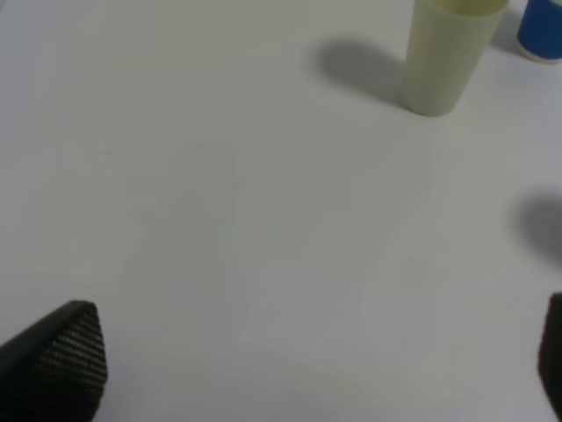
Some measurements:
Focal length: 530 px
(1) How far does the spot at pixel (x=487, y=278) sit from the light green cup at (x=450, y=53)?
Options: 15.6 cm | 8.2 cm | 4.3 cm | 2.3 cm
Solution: 15.6 cm
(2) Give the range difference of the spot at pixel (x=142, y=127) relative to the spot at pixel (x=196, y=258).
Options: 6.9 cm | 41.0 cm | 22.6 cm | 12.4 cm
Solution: 6.9 cm
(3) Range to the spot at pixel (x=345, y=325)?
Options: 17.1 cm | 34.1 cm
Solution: 34.1 cm
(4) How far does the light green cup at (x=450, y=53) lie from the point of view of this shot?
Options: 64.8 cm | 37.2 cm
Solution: 37.2 cm
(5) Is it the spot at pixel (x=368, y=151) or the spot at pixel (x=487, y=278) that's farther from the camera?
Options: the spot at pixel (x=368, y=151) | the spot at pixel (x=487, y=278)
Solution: the spot at pixel (x=368, y=151)
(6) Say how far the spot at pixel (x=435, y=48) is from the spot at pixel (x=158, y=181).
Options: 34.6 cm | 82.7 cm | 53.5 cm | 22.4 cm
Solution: 22.4 cm
